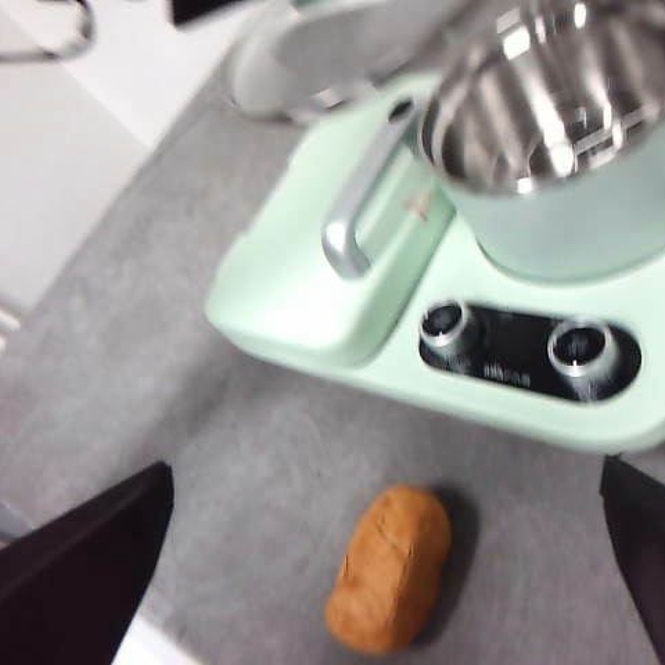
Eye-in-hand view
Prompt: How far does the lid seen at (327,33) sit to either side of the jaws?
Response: Left: 3.7 cm.

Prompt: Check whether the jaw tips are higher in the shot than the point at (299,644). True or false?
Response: True.

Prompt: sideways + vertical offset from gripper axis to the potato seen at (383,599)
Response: Left: 0.3 cm / down: 17.9 cm.

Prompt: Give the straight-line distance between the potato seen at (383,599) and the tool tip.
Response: About 23.4 cm.

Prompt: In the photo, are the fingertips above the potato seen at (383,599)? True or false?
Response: True.

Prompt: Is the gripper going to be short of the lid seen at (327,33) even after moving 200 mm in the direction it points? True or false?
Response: True.

